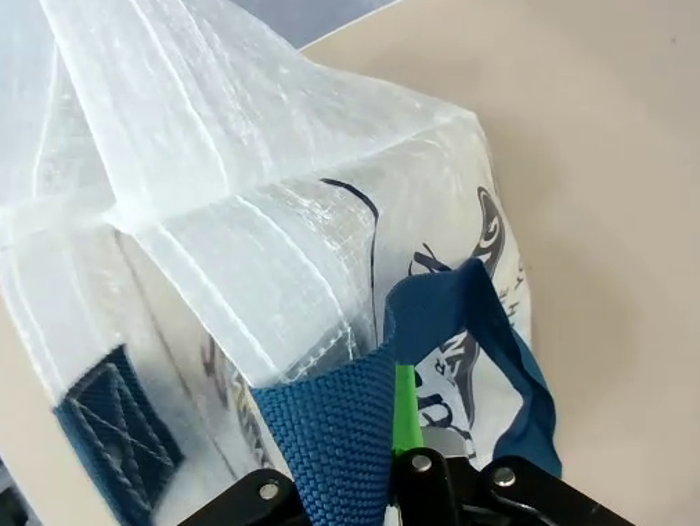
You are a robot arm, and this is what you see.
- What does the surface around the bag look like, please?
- It is a plain, smooth beige surface.
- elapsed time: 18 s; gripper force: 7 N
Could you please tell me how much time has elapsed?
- 18 seconds.
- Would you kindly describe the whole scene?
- A whitish, translucent bag with dark printed designs and blue woven straps rests on a beige surface. Black gripper parts reach in from the bottom edge, next to one of the straps, and a bright green piece is visible between them.
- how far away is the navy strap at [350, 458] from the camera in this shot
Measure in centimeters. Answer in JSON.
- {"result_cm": 8.9}
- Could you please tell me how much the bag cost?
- I'm sorry, but the photo doesn't show what the bag cost.
